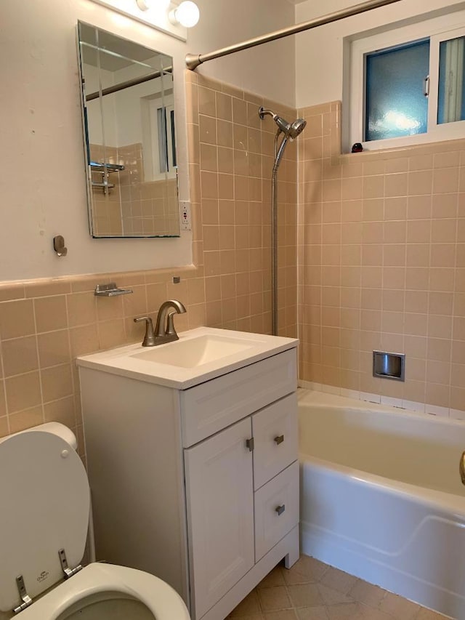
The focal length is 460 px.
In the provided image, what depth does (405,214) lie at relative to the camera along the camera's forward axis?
2.23 metres

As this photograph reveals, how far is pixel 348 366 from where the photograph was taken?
2516mm

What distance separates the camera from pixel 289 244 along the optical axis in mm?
2559

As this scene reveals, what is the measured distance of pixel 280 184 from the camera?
244 cm

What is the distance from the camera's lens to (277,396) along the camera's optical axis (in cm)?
164

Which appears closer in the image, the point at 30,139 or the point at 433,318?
the point at 30,139

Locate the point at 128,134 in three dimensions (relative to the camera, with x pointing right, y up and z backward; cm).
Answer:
(-37, 63, -166)

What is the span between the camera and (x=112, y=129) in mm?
1593

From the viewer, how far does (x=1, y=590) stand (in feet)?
3.62

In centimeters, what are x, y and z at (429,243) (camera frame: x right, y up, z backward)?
(93, 31, -219)

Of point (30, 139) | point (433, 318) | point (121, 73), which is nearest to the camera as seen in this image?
point (30, 139)

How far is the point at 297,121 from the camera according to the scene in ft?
6.94

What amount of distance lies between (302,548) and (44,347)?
1.31 meters

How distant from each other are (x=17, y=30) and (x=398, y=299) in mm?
1899

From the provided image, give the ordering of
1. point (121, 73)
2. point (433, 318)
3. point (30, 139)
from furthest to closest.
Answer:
point (433, 318), point (121, 73), point (30, 139)

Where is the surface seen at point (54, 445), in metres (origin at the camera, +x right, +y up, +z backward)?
(-0.48, -0.36, -1.25)

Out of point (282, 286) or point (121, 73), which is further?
point (282, 286)

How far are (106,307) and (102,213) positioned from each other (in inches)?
12.6

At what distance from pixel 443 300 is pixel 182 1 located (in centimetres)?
170

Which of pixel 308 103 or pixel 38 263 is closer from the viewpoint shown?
pixel 38 263

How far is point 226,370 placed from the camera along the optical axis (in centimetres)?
138

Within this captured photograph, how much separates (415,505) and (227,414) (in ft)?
2.54

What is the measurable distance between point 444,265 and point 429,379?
0.56 meters
